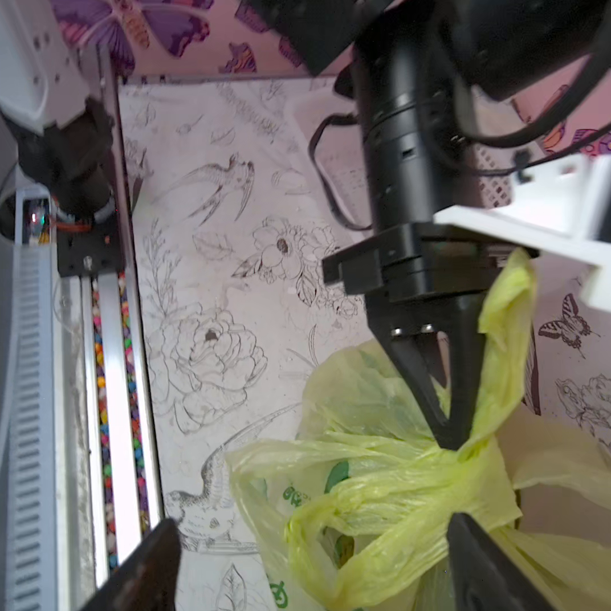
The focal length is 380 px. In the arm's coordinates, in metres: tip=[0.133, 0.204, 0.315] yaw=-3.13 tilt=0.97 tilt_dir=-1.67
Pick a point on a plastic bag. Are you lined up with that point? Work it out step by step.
Plastic bag: pixel (349, 497)
Spot straight below the gripper: (265, 543)
Gap right in the image ≈ 0.029 m
Gap up in the image ≈ 0.018 m
Image right, in the arm's axes = (cos(yaw), sin(yaw)) = (cos(-3.13), sin(-3.13)) = (-1.000, -0.012)
Image up, in the arm's axes = (-sin(yaw), cos(yaw)) = (0.012, -1.000)
Move = gap right * image right + gap up * image up = 0.029 * (-1.000, -0.012) + 0.018 * (0.012, -1.000) = (-0.029, -0.018) m
Goal = tip + move = (0.133, 0.204) + (-0.029, -0.018) = (0.104, 0.186) m
Length of the move = sqrt((-0.029)^2 + (-0.018)^2) = 0.034 m
Lined up (within 0.02 m)? 0.034 >= 0.02, so no
